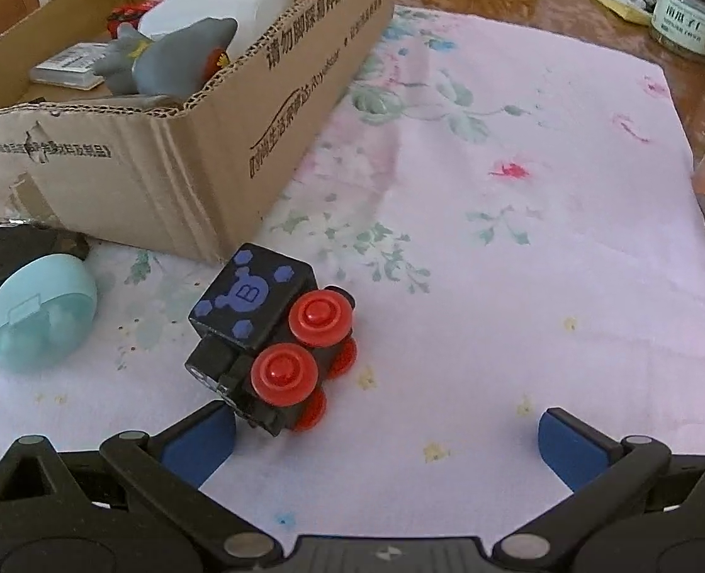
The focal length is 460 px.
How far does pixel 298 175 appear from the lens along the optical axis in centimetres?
21.6

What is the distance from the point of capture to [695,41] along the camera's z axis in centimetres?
29.1

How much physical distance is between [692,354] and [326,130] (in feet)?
0.671

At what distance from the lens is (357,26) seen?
9.29 inches

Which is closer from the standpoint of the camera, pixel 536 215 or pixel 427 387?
pixel 427 387

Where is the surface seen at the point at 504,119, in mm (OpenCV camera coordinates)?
(82, -93, 238)

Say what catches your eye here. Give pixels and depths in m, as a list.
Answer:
- white box (216, 5): 0.230 m
- black toy train block (272, 339): 0.142 m
- cardboard box (153, 172): 0.142 m
- pale blue egg-shaped case (43, 310): 0.155 m
- pink floral cloth (530, 222): 0.195 m

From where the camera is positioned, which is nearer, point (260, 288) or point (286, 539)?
point (286, 539)

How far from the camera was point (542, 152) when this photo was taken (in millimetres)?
223

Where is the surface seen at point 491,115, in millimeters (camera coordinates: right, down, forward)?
(76, -96, 240)

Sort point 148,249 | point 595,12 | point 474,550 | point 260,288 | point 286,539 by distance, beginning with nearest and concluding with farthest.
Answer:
point 474,550 → point 286,539 → point 260,288 → point 148,249 → point 595,12

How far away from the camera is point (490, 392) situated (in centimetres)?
15.3

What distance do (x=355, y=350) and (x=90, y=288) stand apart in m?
0.111

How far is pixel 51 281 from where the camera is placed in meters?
0.162

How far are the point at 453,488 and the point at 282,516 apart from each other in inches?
2.14

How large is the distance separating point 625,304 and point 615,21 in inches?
13.68

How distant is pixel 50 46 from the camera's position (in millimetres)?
276

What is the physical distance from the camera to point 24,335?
0.152 meters
